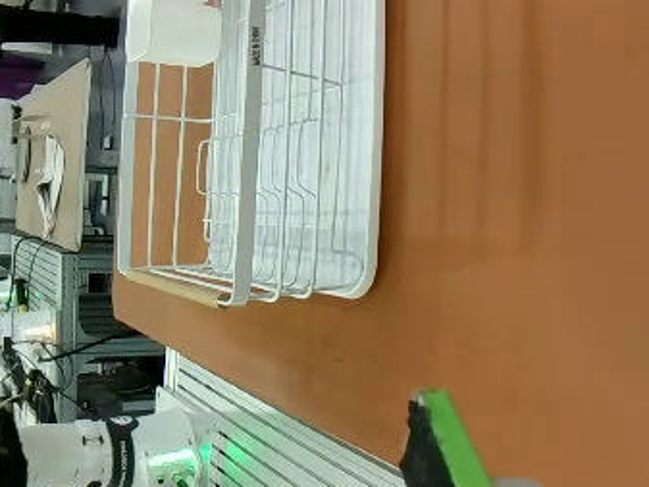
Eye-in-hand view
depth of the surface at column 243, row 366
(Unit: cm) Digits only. 82.7
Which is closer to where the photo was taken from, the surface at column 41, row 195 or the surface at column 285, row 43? surface at column 285, row 43
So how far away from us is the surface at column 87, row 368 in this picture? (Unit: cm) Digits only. 250.5
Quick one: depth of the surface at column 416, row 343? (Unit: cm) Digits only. 58.3
